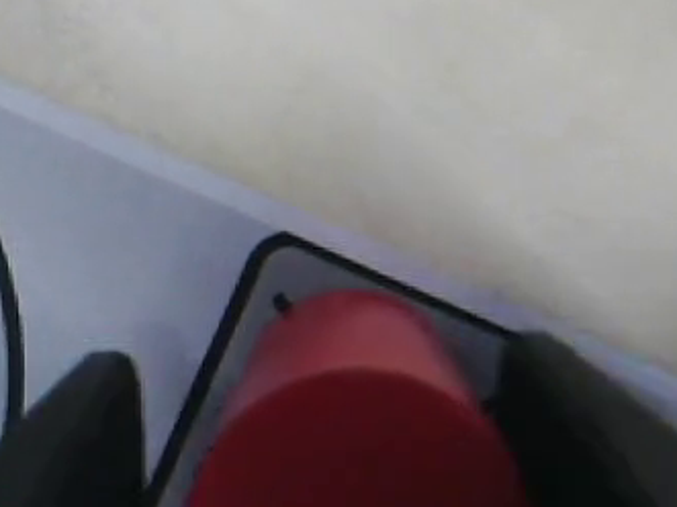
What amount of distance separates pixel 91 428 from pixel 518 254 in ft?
0.254

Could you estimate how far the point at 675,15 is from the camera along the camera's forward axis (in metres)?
0.151

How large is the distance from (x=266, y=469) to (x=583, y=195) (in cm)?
7.6

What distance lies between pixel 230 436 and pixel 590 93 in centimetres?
8.3

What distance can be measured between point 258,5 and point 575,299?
0.212 feet

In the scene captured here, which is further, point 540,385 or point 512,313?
point 512,313

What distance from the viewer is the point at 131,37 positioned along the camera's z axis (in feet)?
0.487

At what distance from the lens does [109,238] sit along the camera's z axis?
0.151 meters

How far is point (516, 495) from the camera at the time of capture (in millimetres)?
98

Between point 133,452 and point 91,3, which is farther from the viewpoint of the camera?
point 91,3

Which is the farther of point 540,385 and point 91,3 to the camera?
point 91,3

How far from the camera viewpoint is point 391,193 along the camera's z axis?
15.1cm

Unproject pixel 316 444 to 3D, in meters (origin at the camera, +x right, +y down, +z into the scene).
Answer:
(-0.002, 0.018, 0.097)

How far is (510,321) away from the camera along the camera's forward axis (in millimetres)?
154

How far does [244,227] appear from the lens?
15.1 centimetres

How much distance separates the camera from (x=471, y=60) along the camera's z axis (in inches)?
5.91

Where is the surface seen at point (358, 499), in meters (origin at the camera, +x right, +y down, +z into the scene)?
(0.002, 0.023, 0.097)

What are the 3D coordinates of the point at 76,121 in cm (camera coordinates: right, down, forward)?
(-3.9, -2.0, 14.9)

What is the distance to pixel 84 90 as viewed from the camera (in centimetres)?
14.9

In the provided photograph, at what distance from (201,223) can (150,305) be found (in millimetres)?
15

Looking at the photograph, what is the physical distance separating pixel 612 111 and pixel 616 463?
7.6 centimetres
